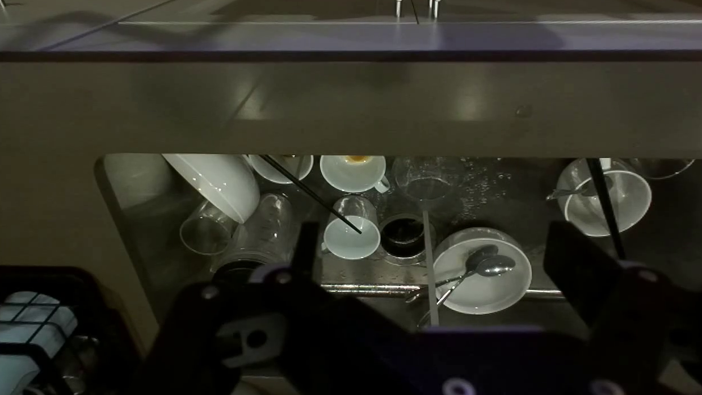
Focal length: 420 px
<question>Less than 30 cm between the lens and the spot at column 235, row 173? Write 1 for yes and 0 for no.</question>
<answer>0</answer>
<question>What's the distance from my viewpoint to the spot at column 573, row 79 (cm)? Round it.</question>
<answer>36 cm</answer>
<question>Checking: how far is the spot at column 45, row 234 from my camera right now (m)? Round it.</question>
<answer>0.52 m</answer>
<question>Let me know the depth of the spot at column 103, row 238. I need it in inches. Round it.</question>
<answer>20 in</answer>
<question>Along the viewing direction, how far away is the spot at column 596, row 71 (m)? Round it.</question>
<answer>0.36 m</answer>
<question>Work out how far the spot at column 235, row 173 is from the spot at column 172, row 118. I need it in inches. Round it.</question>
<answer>6 in</answer>
